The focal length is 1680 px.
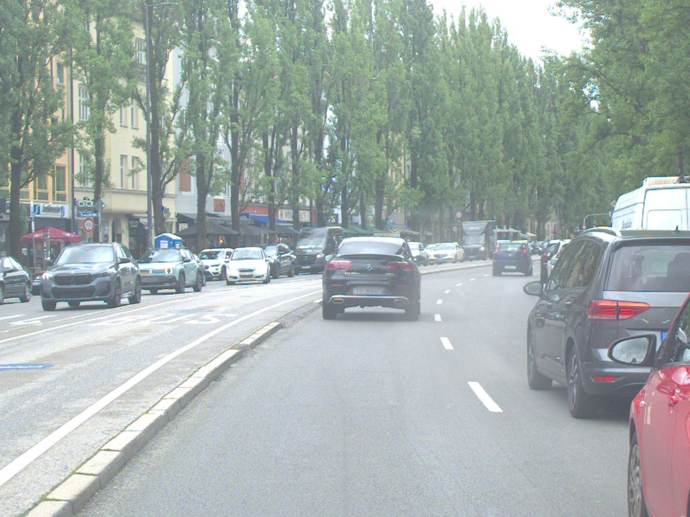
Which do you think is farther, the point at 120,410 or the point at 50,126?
the point at 50,126

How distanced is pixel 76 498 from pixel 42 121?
223 ft

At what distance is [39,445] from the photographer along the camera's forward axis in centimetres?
1139

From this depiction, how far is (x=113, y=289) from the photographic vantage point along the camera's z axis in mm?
40552

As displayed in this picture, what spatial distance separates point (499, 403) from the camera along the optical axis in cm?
1582

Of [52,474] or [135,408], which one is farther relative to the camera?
[135,408]

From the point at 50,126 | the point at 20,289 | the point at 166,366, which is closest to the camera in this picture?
the point at 166,366

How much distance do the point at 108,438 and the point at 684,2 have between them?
30.0m

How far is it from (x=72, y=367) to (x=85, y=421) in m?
5.78

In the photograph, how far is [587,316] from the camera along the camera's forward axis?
13.6 meters

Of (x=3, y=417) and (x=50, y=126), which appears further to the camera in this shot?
(x=50, y=126)

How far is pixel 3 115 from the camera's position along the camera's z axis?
67953 millimetres

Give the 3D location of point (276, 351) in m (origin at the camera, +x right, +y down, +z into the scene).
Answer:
(-0.91, 1.24, 22.58)

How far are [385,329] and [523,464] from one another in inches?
676

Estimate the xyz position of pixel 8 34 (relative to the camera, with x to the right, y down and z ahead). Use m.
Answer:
(-13.30, -8.80, 66.55)

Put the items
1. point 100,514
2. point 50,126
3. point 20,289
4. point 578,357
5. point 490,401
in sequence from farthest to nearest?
point 50,126 → point 20,289 → point 490,401 → point 578,357 → point 100,514

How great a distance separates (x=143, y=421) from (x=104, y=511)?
12.4 feet

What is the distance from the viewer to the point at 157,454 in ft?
38.1

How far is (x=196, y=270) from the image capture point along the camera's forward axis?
55958mm

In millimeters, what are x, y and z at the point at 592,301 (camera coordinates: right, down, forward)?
(2067, 356, 14032)

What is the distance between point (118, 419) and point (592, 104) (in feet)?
193

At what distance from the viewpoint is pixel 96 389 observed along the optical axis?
1596 centimetres

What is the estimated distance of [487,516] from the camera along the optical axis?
365 inches
